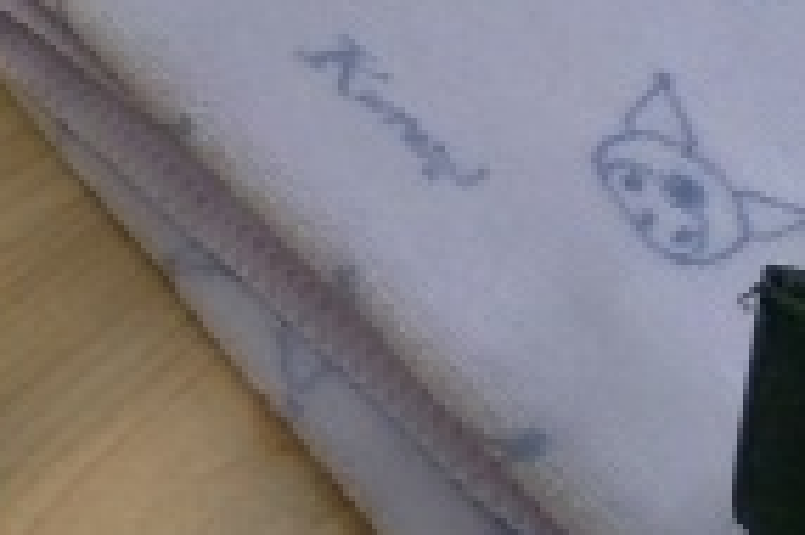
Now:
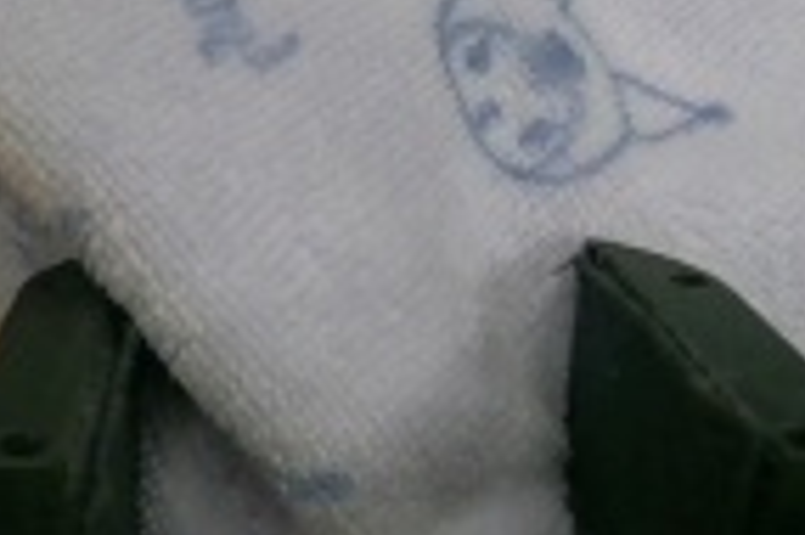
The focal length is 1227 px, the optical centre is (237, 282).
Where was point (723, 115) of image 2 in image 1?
out of view
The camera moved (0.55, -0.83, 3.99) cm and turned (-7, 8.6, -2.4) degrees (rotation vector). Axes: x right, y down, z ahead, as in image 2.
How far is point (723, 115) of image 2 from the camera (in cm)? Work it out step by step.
Same point in image 1: out of view, so can't triangulate
Depth ≈ 9.9 cm
